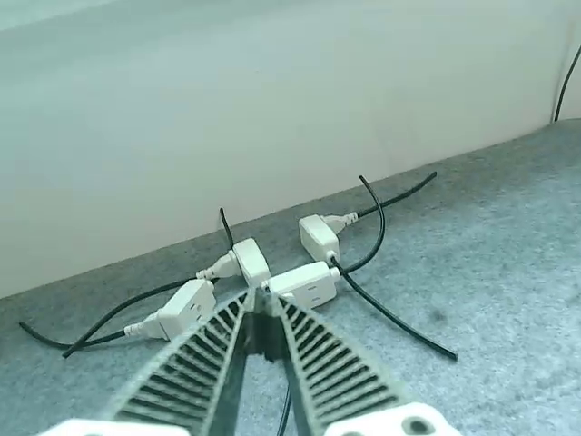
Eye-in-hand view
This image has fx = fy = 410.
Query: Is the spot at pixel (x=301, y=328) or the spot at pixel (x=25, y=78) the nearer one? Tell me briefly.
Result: It looks like the spot at pixel (x=301, y=328) is nearer.
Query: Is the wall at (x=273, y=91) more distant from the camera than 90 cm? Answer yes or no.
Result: No.
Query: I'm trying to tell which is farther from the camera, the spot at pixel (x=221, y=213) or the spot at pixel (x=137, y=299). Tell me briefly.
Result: That's the spot at pixel (x=221, y=213).
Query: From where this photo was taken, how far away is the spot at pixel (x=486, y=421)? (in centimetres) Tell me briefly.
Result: About 22.1 cm.
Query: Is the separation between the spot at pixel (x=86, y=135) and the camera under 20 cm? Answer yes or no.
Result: No.
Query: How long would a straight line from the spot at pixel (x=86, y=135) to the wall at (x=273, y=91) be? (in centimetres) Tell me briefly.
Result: Close to 18.6 cm.
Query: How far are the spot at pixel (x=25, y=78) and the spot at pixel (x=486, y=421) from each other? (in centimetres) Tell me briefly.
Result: It's about 43.9 cm.
